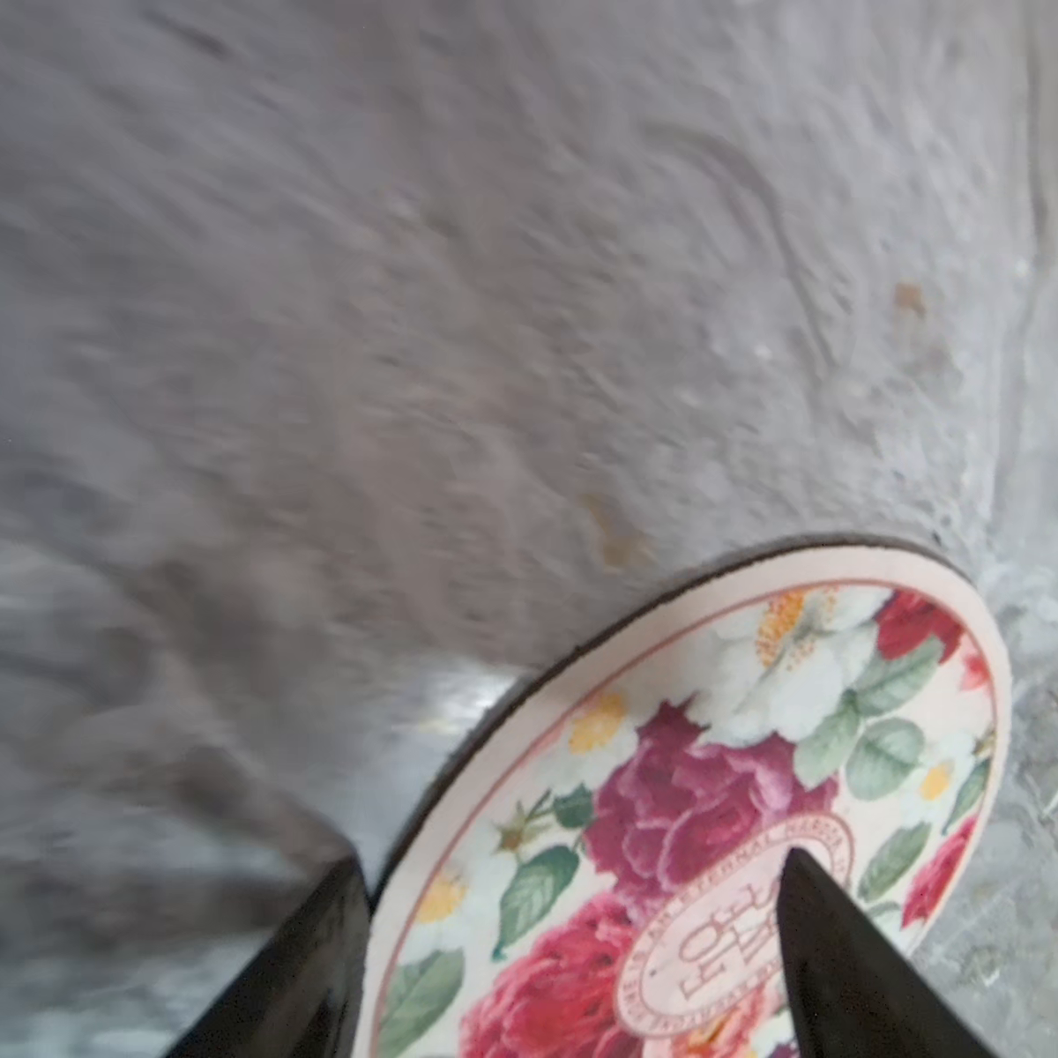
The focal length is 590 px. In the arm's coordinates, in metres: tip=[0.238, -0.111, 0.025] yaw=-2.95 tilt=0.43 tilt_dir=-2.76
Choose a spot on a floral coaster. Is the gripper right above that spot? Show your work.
Floral coaster: at (786, 711)
Spot straight below the gripper: (554, 823)
Gap right in the image ≈ 0.049 m
Gap up in the image ≈ 0.008 m
Image right, in the arm's axes = (cos(yaw), sin(yaw)) = (cos(-2.95), sin(-2.95)) = (-0.982, -0.190)
Image up, in the arm's axes = (-sin(yaw), cos(yaw)) = (0.190, -0.982)
Move = gap right × image right + gap up × image up = 0.049 × (-0.982, -0.190) + 0.008 × (0.190, -0.982) = (-0.047, -0.017) m
New position = tip + move = (0.238, -0.111) + (-0.047, -0.017) = (0.191, -0.128) m
Length of the move = √((-0.047)² + (-0.017)²) = 0.050 m
Lined up (within 0.02 m)? 0.050 ≥ 0.02, so no
